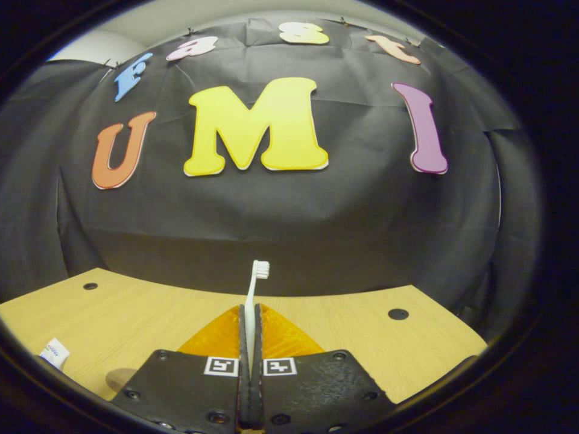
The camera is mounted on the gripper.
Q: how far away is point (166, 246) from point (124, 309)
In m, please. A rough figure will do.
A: They're about 0.24m apart.
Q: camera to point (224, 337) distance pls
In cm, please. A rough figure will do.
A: About 8cm.
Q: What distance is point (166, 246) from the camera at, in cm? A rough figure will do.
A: 42cm from the camera.
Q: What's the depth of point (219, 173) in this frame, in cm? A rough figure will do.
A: About 43cm.
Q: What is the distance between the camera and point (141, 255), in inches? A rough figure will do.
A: It's roughly 17in from the lens.
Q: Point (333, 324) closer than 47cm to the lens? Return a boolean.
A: true
